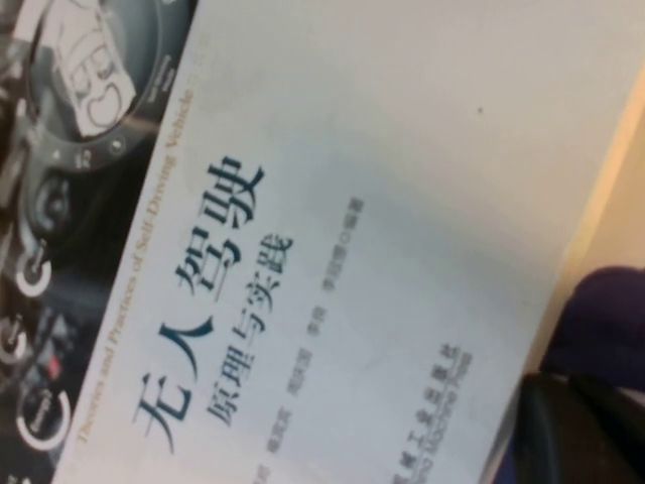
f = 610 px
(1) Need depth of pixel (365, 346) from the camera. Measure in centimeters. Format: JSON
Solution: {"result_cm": 12.8}
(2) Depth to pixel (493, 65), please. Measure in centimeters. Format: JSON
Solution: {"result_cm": 11.5}
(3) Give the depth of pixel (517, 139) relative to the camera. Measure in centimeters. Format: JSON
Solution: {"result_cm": 11.3}
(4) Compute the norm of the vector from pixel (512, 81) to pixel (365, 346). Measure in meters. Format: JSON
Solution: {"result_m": 0.059}
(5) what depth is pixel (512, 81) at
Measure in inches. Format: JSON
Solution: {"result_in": 4.5}
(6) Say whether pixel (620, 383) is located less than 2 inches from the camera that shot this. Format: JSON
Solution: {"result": false}
